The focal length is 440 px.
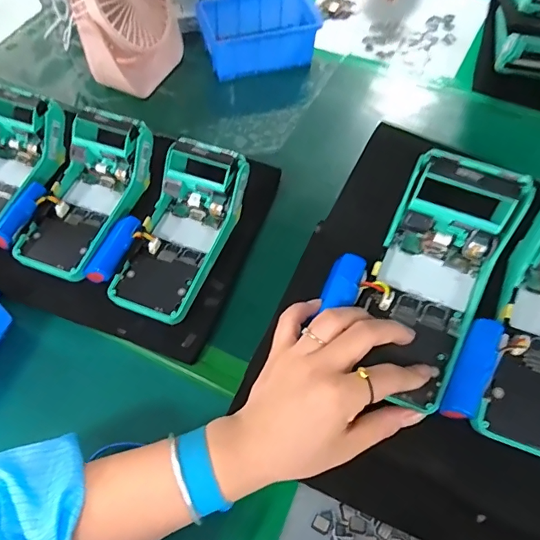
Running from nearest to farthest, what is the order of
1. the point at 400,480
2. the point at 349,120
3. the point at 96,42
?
the point at 400,480 < the point at 96,42 < the point at 349,120

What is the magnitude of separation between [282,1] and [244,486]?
24.00 inches

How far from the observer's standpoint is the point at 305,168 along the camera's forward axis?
516 millimetres

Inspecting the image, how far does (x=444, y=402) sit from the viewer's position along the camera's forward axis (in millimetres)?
292

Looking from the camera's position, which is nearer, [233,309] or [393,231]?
[393,231]

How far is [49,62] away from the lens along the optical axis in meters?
0.600

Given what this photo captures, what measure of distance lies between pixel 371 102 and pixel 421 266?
324mm

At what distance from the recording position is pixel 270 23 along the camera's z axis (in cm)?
64.6

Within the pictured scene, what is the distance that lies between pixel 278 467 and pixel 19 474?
0.165 metres

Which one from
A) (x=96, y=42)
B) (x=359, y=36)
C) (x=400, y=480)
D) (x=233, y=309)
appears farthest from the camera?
(x=359, y=36)

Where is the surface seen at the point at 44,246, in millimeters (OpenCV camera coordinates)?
(-221, -20, 423)

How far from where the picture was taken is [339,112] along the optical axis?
0.577m

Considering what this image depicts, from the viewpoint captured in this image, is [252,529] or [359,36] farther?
[359,36]

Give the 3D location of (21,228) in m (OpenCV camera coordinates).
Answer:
(-0.239, -0.037, 0.416)

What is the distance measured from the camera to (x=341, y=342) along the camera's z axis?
0.287 meters

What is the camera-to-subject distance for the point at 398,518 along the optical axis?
317 mm

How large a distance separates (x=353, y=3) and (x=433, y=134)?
262 mm

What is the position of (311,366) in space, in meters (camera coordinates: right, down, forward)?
(0.027, 0.065, 0.281)

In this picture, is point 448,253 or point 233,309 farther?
point 233,309

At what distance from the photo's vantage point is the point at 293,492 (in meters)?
0.338

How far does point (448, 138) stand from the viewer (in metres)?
0.627

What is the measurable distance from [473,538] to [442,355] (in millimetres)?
141
